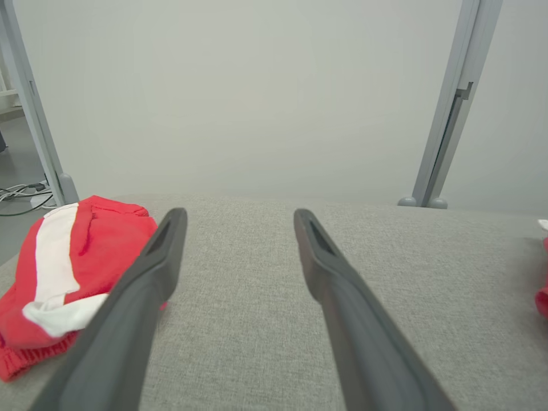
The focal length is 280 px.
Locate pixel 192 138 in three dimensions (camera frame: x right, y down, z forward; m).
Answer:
(-0.204, -0.166, 0.678)

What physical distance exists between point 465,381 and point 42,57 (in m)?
0.939

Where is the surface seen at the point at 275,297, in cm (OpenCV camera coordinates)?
(0.1, 8.0, 24.4)

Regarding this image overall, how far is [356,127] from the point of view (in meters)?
0.625

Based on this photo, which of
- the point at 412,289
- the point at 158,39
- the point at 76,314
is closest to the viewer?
the point at 76,314

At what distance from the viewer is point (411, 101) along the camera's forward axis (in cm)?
58.9

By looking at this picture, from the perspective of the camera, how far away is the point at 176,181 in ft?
2.441

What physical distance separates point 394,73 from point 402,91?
0.040 meters

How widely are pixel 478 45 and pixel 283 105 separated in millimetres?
381

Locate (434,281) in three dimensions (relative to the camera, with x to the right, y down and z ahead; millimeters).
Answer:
(146, 69, 267)

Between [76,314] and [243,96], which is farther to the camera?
[243,96]

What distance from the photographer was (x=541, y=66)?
0.537m

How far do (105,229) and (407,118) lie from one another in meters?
0.600

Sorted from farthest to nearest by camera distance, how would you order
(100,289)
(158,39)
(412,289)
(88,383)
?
(158,39) > (412,289) > (100,289) > (88,383)

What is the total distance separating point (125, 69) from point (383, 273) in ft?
2.223

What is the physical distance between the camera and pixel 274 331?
21.6 cm

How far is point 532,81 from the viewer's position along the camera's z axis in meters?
0.552

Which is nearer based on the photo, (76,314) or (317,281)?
(317,281)

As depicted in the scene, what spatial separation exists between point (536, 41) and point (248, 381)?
2.401 ft

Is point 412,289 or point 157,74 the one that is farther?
point 157,74

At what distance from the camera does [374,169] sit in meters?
0.669

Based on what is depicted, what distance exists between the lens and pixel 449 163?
2.128ft

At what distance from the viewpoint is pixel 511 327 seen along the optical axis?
224 mm
